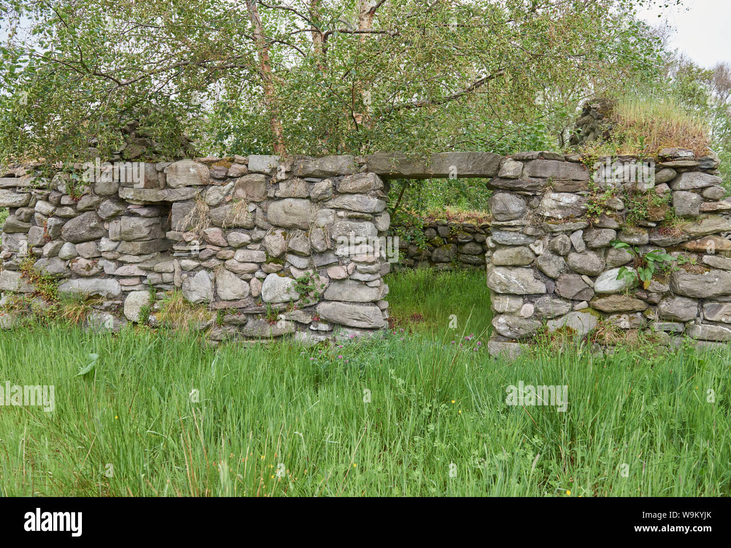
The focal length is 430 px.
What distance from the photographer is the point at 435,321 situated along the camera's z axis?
5437 millimetres

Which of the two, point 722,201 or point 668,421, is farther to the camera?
point 722,201

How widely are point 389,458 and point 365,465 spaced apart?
0.13m

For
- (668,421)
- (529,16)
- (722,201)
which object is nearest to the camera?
(668,421)

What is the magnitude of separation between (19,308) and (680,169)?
271 inches

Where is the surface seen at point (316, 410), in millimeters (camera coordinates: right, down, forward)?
(-314, 878, 2746)

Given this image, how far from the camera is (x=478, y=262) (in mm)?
8059

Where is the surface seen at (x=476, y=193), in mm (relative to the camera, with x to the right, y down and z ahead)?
(2187, -1573, 8395)

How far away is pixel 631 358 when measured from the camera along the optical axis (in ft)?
10.8

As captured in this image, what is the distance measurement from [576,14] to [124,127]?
5125mm

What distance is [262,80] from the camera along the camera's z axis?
15.3ft

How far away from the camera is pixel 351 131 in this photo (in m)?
4.42

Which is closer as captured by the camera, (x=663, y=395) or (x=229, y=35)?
(x=663, y=395)

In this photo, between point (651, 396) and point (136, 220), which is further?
point (136, 220)

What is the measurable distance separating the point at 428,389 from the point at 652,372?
1658mm

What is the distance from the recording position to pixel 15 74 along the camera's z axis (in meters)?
3.93

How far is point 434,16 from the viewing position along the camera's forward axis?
416 cm

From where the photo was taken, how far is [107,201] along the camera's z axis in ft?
15.3

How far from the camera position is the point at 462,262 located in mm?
8084

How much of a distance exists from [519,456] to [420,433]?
2.14 ft

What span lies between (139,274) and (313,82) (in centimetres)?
275

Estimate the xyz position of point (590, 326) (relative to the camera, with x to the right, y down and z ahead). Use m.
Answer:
(2.15, 0.50, 4.09)

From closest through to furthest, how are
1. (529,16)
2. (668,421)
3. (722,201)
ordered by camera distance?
(668,421) < (722,201) < (529,16)
